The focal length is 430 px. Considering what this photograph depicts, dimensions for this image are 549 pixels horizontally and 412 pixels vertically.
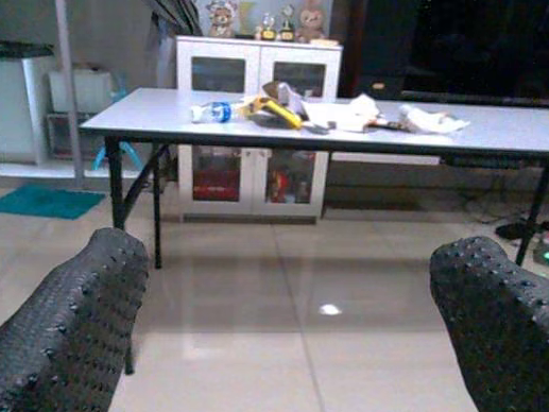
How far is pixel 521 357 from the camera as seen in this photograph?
72 mm

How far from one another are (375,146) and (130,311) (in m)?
0.943

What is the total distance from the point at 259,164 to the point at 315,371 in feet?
3.403

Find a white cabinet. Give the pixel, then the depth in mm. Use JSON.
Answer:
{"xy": [254, 165], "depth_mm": 2014}

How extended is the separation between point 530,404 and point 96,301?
75mm

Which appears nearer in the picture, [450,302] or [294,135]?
[450,302]

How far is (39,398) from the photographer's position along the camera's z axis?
5.7 cm

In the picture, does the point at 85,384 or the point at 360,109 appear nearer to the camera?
the point at 85,384

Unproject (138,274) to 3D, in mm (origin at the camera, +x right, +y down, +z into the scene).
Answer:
(-31, 15, 95)

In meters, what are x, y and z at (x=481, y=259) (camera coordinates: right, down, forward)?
(0.042, 0.011, 0.089)

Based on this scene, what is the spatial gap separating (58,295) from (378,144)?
3.157 feet

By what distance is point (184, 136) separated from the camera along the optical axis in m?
0.928

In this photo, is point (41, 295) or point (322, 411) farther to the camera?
point (322, 411)

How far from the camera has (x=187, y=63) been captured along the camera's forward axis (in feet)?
6.010

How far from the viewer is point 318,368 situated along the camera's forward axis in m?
1.265

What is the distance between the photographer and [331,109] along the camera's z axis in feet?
3.544

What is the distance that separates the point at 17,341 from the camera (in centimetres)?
6.0

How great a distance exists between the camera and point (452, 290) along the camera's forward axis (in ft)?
0.306
